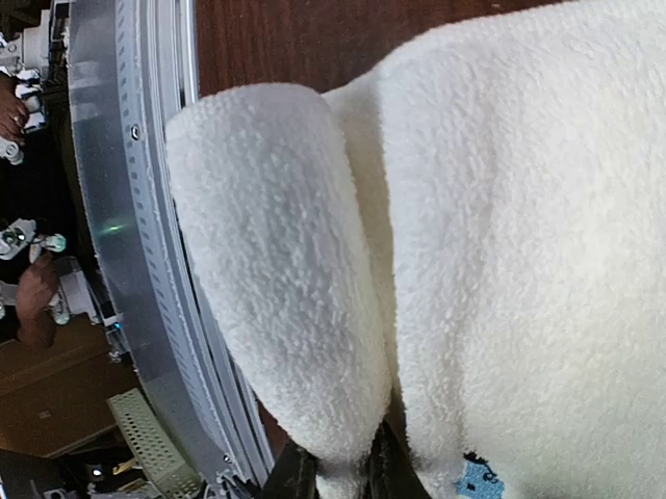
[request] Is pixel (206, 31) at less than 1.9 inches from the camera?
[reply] No.
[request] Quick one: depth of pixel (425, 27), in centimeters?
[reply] 6.2 centimeters.
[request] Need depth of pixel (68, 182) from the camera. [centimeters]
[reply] 64.6 centimeters.
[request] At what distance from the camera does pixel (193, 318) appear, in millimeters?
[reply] 208 millimeters.
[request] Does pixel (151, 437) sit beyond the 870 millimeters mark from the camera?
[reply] No.
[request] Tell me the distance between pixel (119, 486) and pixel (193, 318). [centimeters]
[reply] 114.4 centimeters.
